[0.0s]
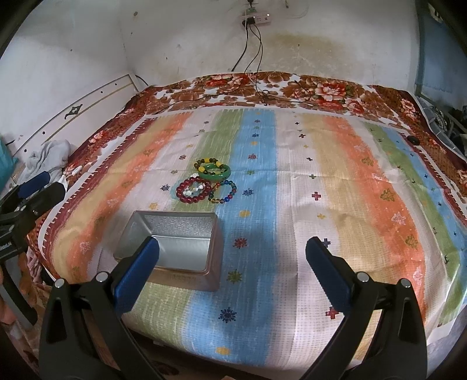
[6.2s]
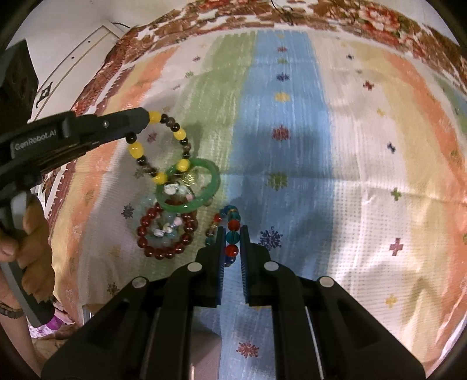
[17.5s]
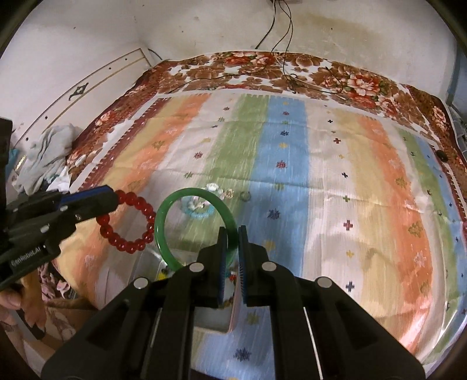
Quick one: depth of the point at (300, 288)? 0.066 meters.
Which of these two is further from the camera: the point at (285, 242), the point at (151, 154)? The point at (151, 154).
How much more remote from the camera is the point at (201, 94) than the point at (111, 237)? 0.498 meters.
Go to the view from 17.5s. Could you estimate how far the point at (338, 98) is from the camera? 0.560 meters.
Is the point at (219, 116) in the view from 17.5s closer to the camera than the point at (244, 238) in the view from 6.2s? No.
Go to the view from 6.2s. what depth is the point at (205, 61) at 0.305 meters.
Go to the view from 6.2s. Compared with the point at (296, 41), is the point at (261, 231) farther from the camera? No.
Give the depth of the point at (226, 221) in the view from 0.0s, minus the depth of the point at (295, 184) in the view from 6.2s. 0.143 meters.
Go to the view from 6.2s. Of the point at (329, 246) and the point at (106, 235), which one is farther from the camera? The point at (106, 235).
